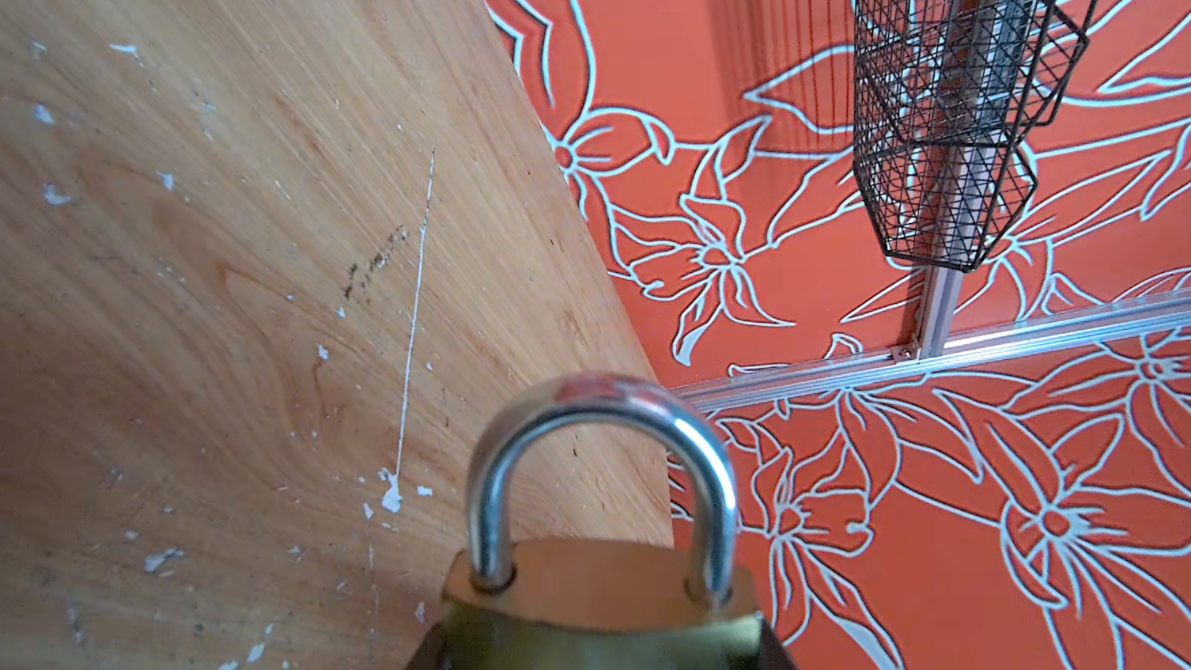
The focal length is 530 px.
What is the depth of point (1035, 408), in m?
0.712
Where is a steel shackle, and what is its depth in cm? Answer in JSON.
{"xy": [572, 399], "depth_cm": 7.1}
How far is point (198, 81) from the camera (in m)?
0.160
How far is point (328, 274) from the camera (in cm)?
19.6
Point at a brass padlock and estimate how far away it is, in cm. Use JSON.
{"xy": [603, 640], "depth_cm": 7.2}
